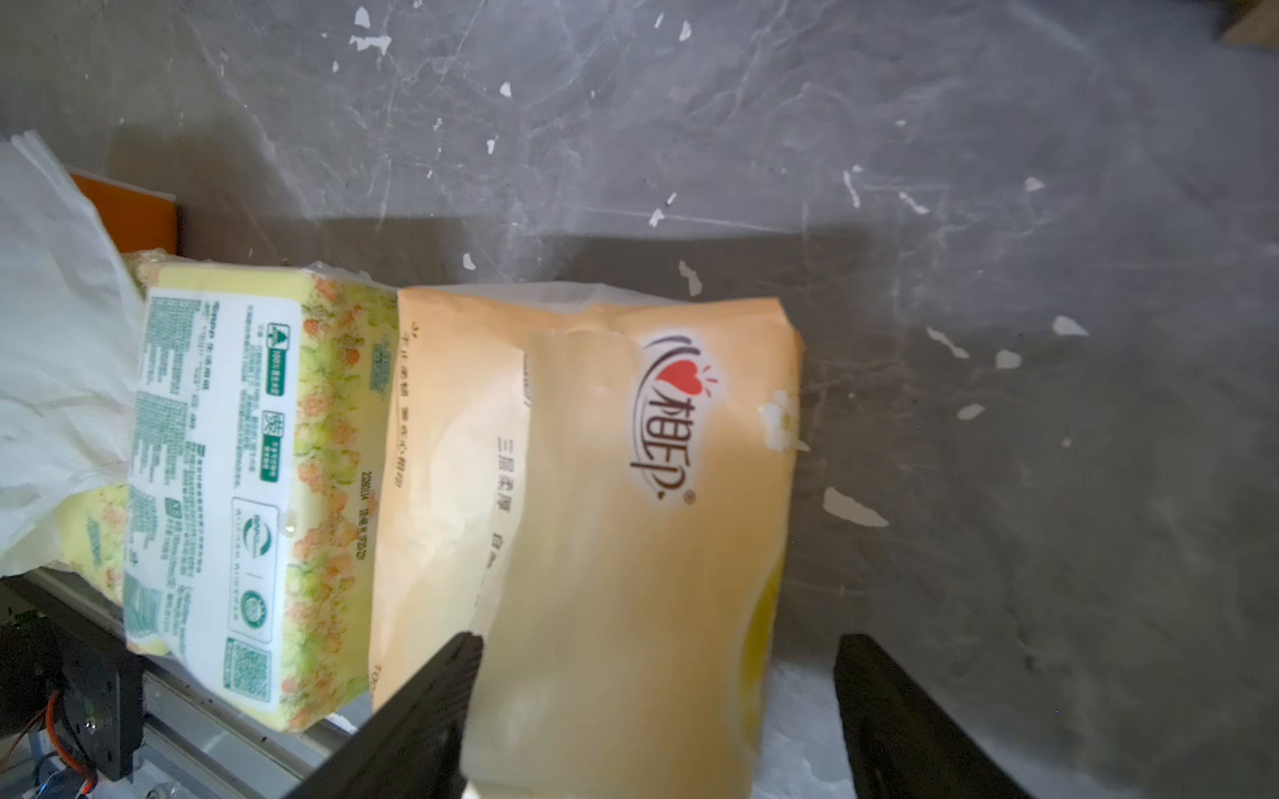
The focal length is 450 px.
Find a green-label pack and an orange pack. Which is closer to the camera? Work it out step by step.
Green-label pack: pixel (229, 485), depth ~ 12.7 cm
Orange pack: pixel (128, 210), depth ~ 20.9 cm
Compare the depths: 12.7 < 20.9
Closer: green-label pack
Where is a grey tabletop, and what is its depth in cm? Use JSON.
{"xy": [1039, 277], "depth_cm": 10.3}
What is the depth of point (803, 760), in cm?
12.7
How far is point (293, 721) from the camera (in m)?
0.128
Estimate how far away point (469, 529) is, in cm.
10.1
